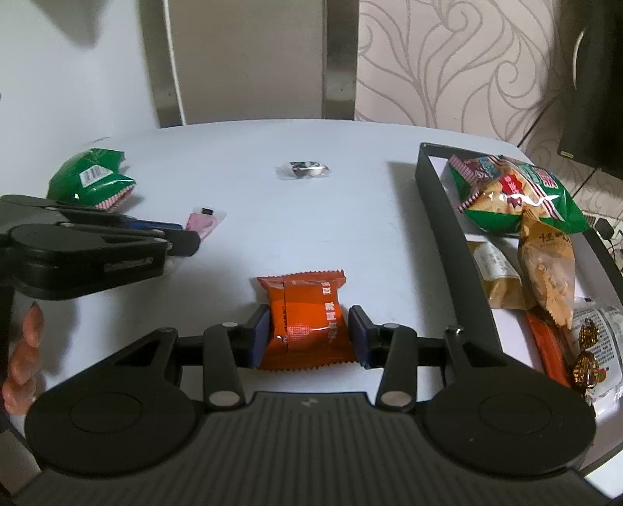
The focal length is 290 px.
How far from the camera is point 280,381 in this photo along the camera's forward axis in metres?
0.139

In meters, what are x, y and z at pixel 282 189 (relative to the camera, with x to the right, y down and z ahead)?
(-0.027, -0.053, 0.273)

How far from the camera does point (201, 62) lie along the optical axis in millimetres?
416

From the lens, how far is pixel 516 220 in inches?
7.47

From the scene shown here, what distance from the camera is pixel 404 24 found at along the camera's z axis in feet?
1.256

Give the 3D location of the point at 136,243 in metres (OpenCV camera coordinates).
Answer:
(-0.077, -0.001, 0.112)

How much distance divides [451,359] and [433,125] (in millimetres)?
561

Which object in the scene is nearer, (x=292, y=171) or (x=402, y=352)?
(x=402, y=352)

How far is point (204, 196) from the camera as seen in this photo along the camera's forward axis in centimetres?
26.7

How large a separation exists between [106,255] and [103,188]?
16.0 centimetres

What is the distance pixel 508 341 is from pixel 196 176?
1.062 feet

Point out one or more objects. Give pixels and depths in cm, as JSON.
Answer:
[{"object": "black tray", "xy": [436, 218], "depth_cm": 21.9}, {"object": "orange packet", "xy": [306, 319], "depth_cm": 13.1}]

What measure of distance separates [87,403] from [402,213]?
0.251 metres

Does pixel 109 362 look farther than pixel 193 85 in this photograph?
No

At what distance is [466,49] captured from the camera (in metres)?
0.391

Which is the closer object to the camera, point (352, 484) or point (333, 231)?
point (352, 484)

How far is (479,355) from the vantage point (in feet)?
0.232

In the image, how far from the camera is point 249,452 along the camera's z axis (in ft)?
0.133
